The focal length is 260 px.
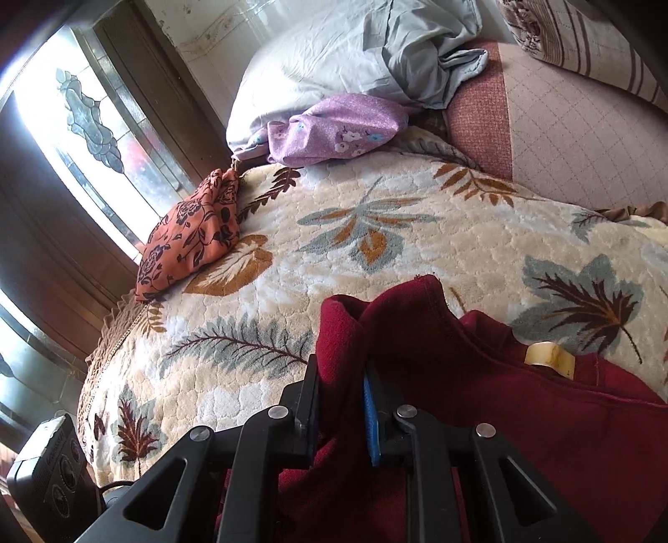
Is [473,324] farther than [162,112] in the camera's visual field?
No

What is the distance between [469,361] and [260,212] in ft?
1.229

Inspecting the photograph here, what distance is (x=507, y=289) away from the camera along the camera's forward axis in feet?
0.617

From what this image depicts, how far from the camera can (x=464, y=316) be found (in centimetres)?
17.0

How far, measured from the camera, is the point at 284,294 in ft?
0.867

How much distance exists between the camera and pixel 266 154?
45.9 cm

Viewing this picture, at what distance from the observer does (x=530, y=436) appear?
9.4 centimetres

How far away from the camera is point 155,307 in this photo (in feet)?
1.207

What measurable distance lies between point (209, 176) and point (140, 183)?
0.452 m

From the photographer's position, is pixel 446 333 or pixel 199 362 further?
pixel 199 362

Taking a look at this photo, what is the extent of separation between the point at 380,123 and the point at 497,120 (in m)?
0.161

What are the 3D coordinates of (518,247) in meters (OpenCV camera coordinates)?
(0.182, -0.050, 0.205)

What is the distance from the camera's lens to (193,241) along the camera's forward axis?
35.5 cm

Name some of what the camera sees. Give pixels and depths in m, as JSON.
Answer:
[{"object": "blanket", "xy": [334, 251], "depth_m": 0.284}, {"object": "garment", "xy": [501, 418], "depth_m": 0.110}]

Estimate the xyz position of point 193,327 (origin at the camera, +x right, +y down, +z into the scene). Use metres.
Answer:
(-0.187, 0.039, 0.302)

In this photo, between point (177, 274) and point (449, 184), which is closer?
point (449, 184)

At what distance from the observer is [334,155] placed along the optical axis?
0.320m

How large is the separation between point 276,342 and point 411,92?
14.78 inches
